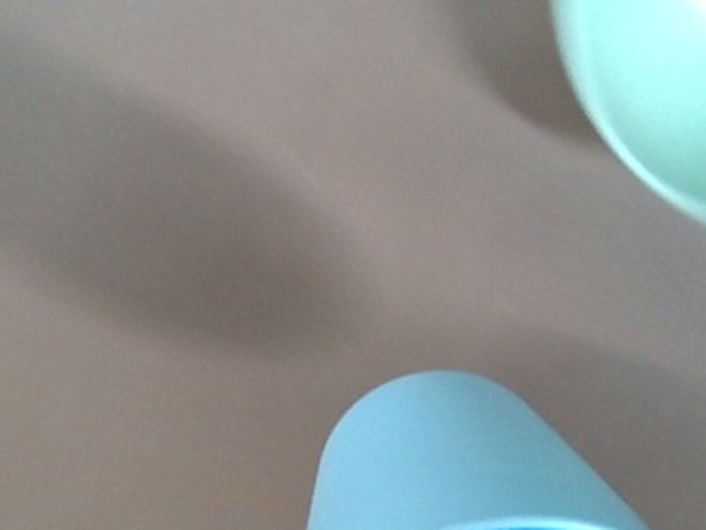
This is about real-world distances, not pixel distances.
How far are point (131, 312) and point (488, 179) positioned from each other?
0.436 feet

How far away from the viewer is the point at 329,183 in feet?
0.918

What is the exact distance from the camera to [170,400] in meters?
0.309

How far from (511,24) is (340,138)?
2.50 inches

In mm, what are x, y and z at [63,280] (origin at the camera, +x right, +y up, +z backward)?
(-102, -6, -294)

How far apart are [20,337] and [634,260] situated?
220mm

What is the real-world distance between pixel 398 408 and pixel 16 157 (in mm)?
168

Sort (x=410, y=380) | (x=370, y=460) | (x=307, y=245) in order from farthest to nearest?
(x=307, y=245)
(x=410, y=380)
(x=370, y=460)

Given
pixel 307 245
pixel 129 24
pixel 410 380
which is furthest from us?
pixel 307 245

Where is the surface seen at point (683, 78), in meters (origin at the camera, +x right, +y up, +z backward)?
(0.095, 0.053, -0.244)

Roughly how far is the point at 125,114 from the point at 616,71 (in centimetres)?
15.2

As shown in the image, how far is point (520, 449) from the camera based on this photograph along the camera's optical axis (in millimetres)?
153

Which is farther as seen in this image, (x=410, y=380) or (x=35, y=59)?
(x=35, y=59)

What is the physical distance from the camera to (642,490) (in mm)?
314

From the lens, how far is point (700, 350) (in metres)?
0.295

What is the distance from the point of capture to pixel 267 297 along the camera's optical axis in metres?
0.294

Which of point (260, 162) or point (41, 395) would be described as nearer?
point (260, 162)

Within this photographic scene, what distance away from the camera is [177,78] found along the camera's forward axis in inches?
10.66

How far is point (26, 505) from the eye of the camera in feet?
1.072

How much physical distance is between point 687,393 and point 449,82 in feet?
0.467

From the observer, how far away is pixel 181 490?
1.055 ft

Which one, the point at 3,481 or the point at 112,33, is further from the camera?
the point at 3,481

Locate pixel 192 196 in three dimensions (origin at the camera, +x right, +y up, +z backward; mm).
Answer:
(-54, 23, -283)
